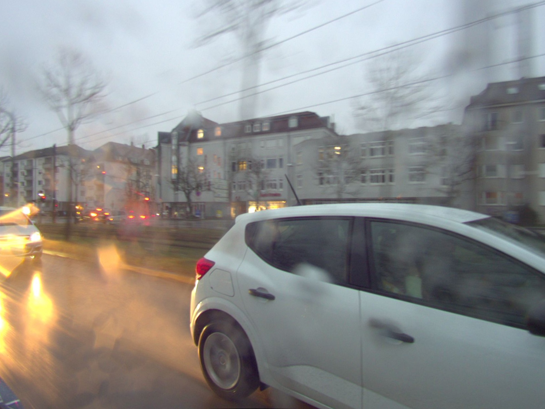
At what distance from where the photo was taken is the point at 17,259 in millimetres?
9920

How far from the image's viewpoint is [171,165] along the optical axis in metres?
62.4

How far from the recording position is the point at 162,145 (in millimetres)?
62475

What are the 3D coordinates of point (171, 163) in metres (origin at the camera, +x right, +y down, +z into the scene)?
(-18.78, -7.48, 62.19)

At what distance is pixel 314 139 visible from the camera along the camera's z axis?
46.2 m

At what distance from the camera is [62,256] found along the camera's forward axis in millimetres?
10289

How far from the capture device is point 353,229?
6.72 feet

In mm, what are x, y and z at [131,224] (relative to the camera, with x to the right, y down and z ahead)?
(-12842, 1751, 30430)

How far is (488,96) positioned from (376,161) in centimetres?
4009

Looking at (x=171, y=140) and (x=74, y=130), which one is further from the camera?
(x=171, y=140)

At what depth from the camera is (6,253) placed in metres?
9.77

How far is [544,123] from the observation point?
37017 mm

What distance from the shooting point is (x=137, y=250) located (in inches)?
429

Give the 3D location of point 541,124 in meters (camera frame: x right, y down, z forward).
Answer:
(28.15, -8.10, 37.13)

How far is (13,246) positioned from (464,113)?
11760mm

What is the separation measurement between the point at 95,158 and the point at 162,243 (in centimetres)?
2362

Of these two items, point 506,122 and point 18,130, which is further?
point 506,122

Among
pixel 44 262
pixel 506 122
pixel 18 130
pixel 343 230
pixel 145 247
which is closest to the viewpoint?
pixel 343 230

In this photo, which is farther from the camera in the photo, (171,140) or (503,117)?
(171,140)

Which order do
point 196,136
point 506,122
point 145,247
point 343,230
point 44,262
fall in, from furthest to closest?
1. point 196,136
2. point 506,122
3. point 145,247
4. point 44,262
5. point 343,230

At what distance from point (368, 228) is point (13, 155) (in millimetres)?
19439

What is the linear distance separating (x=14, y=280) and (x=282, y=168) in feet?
151

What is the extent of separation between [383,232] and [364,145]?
43.5 metres
